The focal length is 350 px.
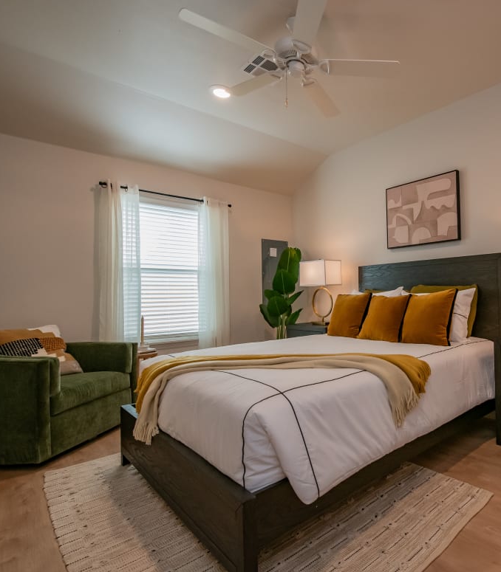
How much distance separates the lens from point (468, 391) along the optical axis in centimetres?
223

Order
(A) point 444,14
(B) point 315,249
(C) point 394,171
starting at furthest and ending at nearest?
(B) point 315,249, (C) point 394,171, (A) point 444,14

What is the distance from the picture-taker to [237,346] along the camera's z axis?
2627 millimetres

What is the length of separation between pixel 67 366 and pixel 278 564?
2147 millimetres

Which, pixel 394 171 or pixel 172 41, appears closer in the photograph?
pixel 172 41

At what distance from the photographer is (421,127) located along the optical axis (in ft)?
11.4

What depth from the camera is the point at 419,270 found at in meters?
3.40

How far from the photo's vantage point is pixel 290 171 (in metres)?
4.59

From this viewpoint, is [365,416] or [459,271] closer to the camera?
[365,416]

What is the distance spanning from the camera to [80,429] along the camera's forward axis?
242 cm

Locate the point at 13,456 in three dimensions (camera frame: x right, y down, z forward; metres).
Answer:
(-1.46, 1.05, 2.13)

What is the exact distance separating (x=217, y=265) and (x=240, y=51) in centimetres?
220

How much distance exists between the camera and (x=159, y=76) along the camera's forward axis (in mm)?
2801

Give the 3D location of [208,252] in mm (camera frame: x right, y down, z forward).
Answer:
(-505, -395, 4138)

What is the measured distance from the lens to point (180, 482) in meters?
1.50

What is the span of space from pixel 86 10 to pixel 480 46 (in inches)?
107

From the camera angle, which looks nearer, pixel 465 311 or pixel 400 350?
pixel 400 350

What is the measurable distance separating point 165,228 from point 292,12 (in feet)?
7.90

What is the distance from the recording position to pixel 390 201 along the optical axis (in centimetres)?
372

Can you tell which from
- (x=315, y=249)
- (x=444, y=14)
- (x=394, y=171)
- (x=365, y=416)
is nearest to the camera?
(x=365, y=416)

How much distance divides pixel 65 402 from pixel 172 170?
9.04ft

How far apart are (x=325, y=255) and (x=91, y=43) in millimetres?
3230

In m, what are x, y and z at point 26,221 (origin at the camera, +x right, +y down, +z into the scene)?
(-2.01, -0.58, 3.13)
